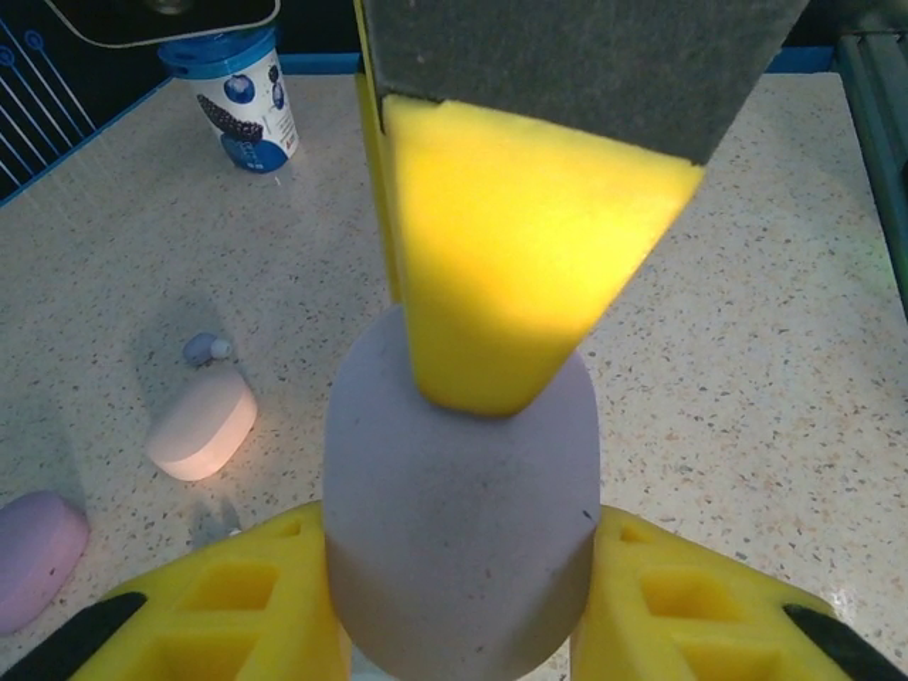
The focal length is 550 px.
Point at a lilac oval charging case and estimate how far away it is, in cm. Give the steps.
Location: (43, 528)
Edges: (44, 491), (44, 607)
Apparent size = 607 − 491 = 116 px
True size ≈ 5.1 cm
Distance from the camera = focal length × true size ÷ apparent size = 550 × 5.1 ÷ 116 = 24.2 cm
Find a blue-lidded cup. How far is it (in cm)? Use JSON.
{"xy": [231, 70], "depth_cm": 40.3}
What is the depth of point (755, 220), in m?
0.350
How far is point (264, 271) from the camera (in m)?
0.386
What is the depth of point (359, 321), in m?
0.340
